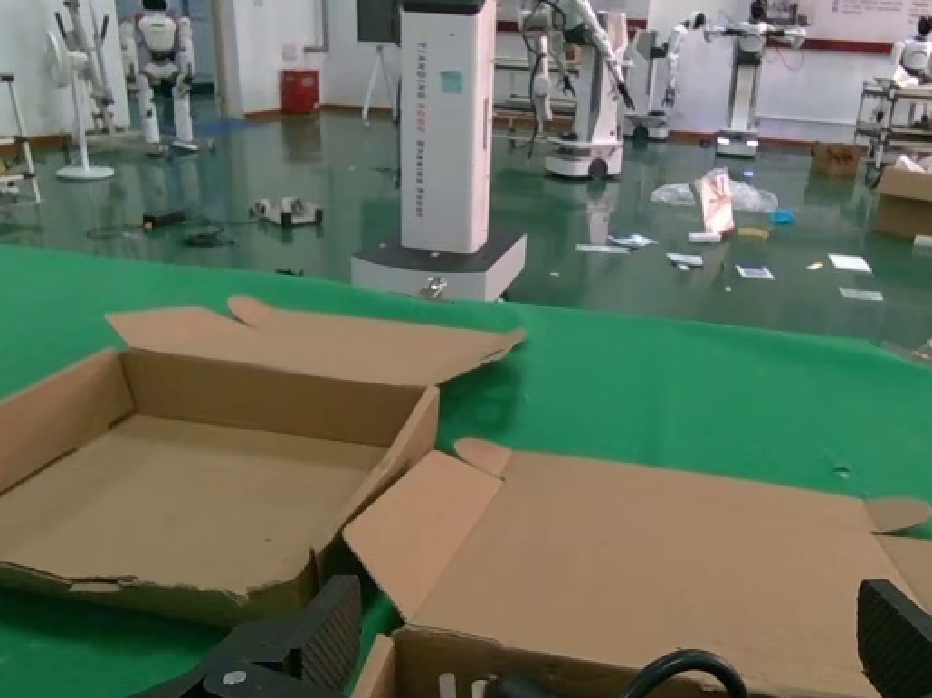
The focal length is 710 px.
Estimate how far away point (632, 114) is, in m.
6.939
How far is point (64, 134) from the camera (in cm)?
515.8
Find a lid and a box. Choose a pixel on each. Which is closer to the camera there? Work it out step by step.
Lid: at (335, 346), depth ≈ 61.8 cm
Box: at (181, 476), depth ≈ 46.0 cm
Depths: 46.0 < 61.8
Answer: box
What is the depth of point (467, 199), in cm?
259.5
